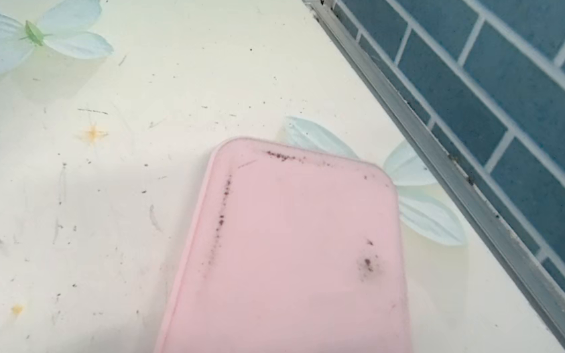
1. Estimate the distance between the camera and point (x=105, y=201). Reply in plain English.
Looks like 8.5 inches.
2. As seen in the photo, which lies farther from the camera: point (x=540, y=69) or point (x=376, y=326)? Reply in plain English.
Point (x=540, y=69) is deeper.
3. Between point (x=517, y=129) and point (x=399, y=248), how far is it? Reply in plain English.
About 6.6 inches.
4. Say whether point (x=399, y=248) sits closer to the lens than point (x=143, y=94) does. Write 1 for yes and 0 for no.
1
